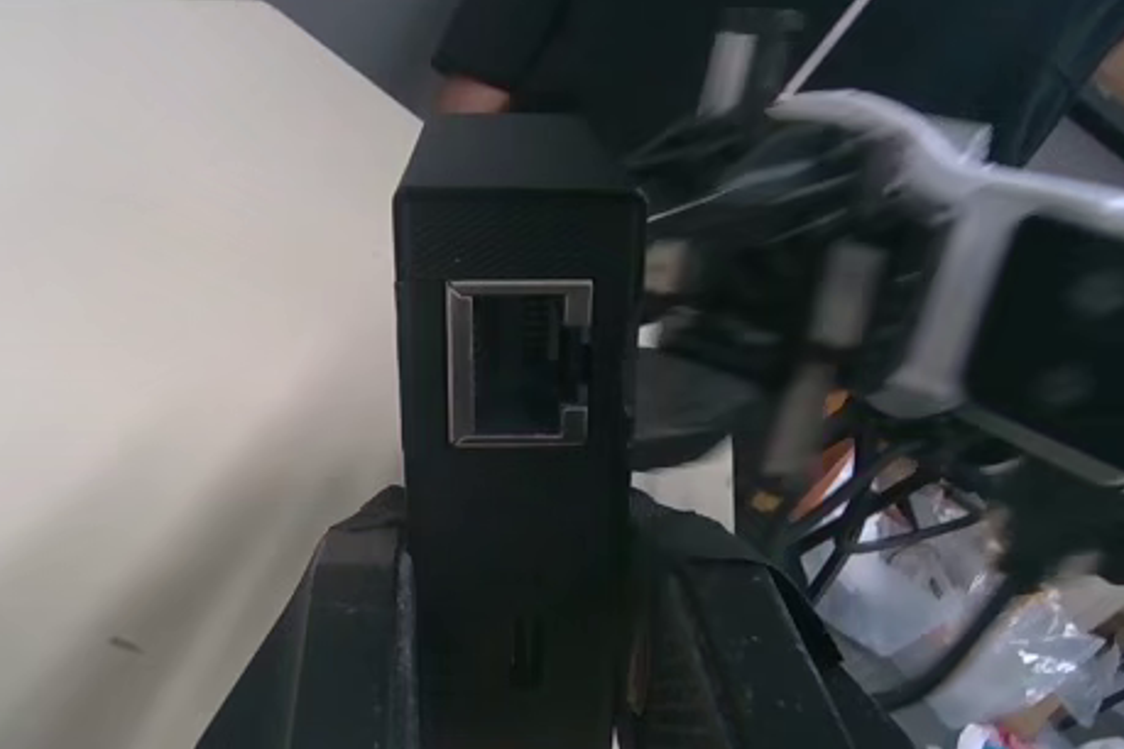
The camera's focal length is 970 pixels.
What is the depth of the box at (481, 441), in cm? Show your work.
Physical size ≈ 2.0 cm
Opposite edges: (402, 441), (625, 441)
Size in the image = 625 - 402 = 223 px
Distance from the camera = focal length * physical size / size in the image = 970 * 2.0 / 223 = 8.7 cm
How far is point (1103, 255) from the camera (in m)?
0.163
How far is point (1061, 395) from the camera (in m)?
0.170
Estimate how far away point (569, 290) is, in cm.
8.2
